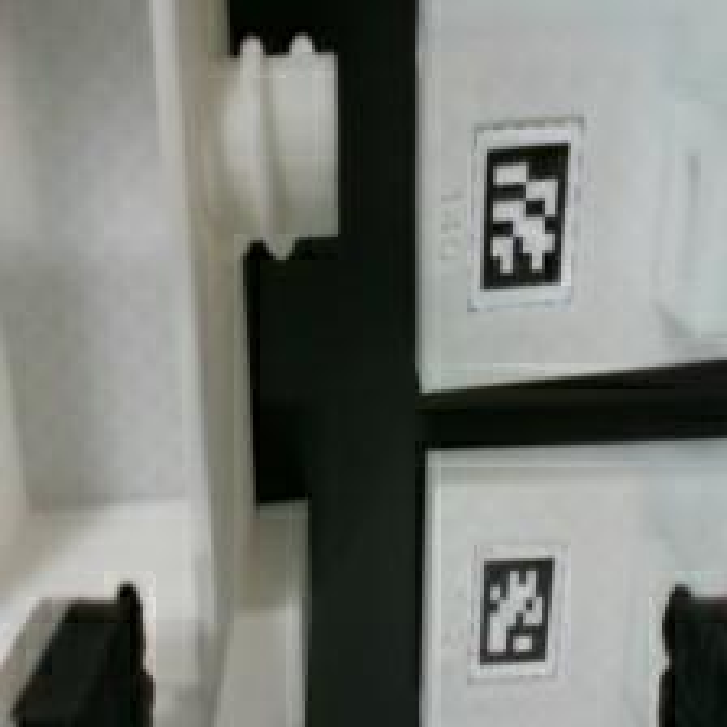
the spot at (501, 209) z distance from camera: 13 cm
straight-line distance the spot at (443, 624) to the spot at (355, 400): 5 cm
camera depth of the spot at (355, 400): 14 cm
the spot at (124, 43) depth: 12 cm
